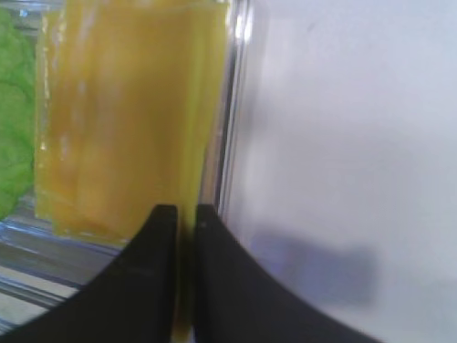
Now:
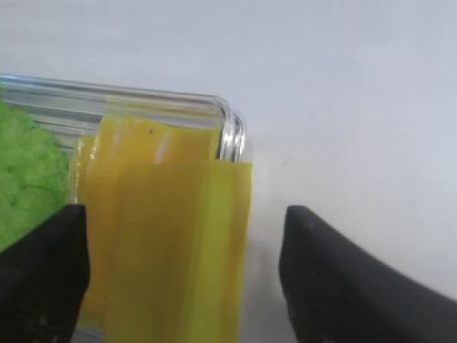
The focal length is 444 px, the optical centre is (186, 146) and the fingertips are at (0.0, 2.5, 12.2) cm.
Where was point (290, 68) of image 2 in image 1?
out of view
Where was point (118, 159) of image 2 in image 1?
[91, 38]
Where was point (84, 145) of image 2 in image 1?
[49, 23]
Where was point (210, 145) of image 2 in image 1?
out of view
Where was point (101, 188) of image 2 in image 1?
[75, 77]
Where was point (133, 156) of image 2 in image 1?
[110, 33]
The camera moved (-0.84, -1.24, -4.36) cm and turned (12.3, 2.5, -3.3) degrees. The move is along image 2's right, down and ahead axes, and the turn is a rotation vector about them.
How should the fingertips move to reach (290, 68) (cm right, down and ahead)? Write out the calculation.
Match in image 1: out of view, so can't triangulate
Depth by eye ≈ 22.8 cm
Right of the camera = (x − centre x) × depth ÷ focal length = (290 − 186) × 22.8 ÷ 444 = 5.3 cm
Down from the camera = (y − centre y) × depth ÷ focal length = (68 − 146) × 22.8 ÷ 444 = -4.0 cm
Offset = (right, down, depth) − fingertips = (5.3, -4.0, 22.8) − (0.0, 2.5, 12.2) = (5.3, -6.5, 10.6) cm
Between the fingers? no
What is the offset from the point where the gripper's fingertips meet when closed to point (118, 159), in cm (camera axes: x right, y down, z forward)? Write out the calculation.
Match in image 1: (91, 38)
Lens distortion: small
Corrected for the turn = (91, 38) rotated by (-12.3, -2.5, 3.3) degrees = (77, 129)
Disparity in x = 77 − 118 = -41 px
Pixels from centre = 77 − 186 = -109 px
Depth = (focal length × move right − pixels from centre × move ahead) ÷ disparity = (444 × (-0.84) − (-109) × (-4.36)) ÷ (-41) = (-372.96 − 475.24) ÷ (-41) = -848.2 ÷ (-41) = 20.7 cm
Right of the camera = (x − centre x) × depth ÷ focal length = (118 − 186) × 20.7 ÷ 444 = -3.2 cm
Down from the camera = (y − centre y) × depth ÷ focal length = (159 − 146) × 20.7 ÷ 444 = 0.6 cm
Offset = (right, down, depth) − fingertips = (-3.2, 0.6, 20.7) − (0.0, 2.5, 12.2) = (-3.2, -1.9, 8.5) cm
Between the fingers? no
